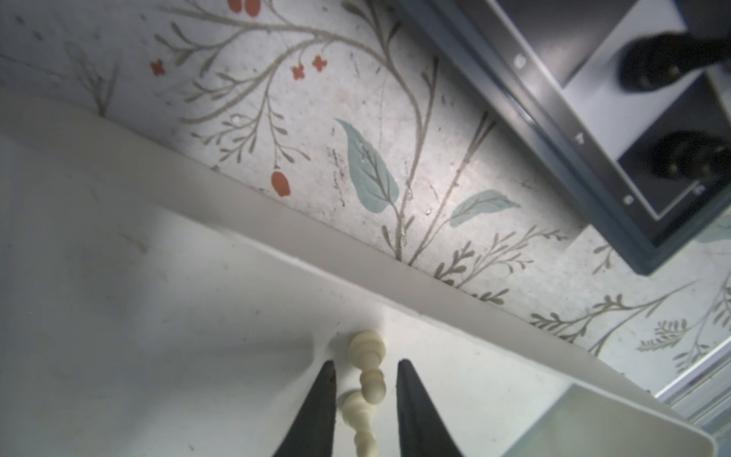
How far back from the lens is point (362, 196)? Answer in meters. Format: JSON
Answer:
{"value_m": 0.091}
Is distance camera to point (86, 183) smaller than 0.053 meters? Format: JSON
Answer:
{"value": false}
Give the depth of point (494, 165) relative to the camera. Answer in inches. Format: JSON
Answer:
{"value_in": 3.6}
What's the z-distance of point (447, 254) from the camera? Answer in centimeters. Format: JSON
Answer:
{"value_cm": 10.2}
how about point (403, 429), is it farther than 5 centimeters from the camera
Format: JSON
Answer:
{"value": true}
